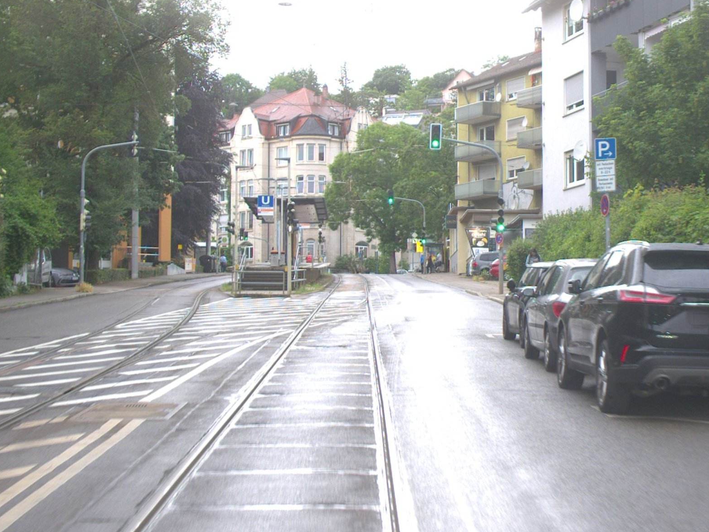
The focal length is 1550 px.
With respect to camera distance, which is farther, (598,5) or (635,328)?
(598,5)

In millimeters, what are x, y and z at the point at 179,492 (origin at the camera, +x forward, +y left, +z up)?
(10040, 1129, -1451)

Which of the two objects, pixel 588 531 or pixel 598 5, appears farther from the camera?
pixel 598 5

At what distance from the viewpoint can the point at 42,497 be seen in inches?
393

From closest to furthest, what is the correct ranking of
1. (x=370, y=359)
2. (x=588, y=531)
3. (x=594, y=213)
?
(x=588, y=531) → (x=370, y=359) → (x=594, y=213)

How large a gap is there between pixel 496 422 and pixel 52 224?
4247cm

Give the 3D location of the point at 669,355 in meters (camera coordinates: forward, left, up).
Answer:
(14.39, -2.92, -0.83)

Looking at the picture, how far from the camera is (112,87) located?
7413 centimetres

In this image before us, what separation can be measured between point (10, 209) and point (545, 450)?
41146 millimetres

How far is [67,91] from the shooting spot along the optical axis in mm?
73872

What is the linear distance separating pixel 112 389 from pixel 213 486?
24.7 feet

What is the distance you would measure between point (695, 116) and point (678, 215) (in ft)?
29.5

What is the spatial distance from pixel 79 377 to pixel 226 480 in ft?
28.9

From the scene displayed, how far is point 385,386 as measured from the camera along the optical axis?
59.0ft

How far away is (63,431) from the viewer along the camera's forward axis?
1365 cm

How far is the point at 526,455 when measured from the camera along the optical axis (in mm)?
11885

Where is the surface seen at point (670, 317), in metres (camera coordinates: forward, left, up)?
(14.44, -2.94, -0.48)

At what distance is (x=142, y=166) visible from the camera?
7472 cm

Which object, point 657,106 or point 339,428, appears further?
point 657,106

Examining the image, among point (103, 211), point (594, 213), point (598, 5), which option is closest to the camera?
point (594, 213)

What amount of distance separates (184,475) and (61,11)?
221 feet

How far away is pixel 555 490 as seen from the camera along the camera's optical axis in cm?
1021

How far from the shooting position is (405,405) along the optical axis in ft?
52.0
